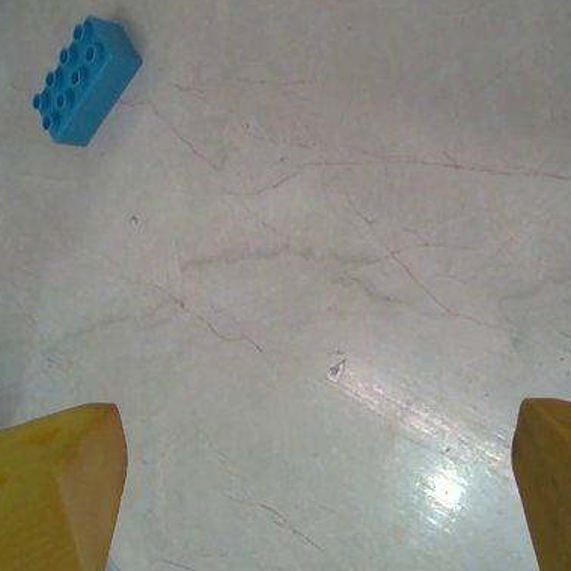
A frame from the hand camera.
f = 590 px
In the approach direction, what's the distance between the fingertips and the blue brick at [98, 65], in metres? Tell me briefly. -> Looks like 0.229 m.
In the camera on the hand, the blue brick at [98, 65] is how much up or down from the gripper center line, in metres? Tell me briefly. -> About 0.008 m up.
does the gripper need to shift right to line up with the blue brick at [98, 65] -> no
